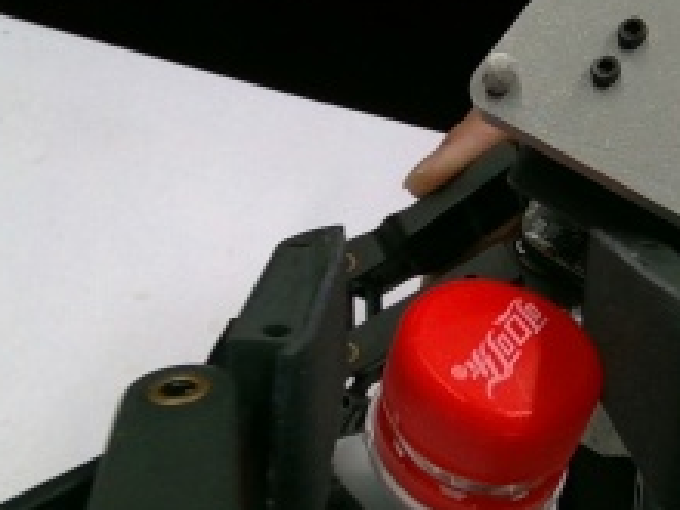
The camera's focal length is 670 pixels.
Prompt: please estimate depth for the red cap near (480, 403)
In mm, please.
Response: approximately 92 mm

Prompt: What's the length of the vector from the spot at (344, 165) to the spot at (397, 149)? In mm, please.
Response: approximately 51 mm

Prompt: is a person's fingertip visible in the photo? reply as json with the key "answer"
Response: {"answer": "yes"}

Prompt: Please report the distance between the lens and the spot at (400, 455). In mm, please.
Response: approximately 109 mm

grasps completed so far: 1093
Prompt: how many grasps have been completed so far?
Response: 1093 grasps have been completed so far.

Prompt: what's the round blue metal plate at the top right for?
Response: the plate at the top right is actually grey with straight edges, not round and blue, and i can't tell what it's for.

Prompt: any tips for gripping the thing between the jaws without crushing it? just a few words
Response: grip gently and keep it upright

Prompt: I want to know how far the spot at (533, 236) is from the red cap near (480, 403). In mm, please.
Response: approximately 73 mm

